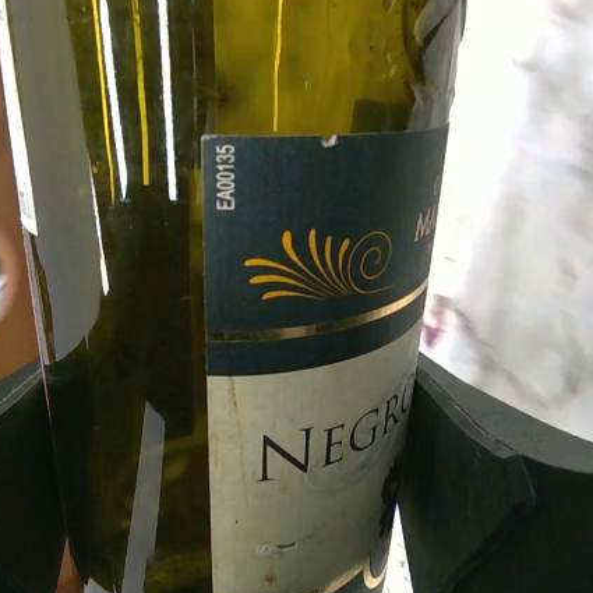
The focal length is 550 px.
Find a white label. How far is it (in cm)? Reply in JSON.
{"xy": [306, 441], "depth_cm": 8.2}
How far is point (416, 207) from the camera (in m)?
0.080
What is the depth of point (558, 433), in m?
0.084
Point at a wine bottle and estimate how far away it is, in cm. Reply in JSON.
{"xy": [228, 106], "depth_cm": 6.5}
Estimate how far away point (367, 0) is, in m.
0.066
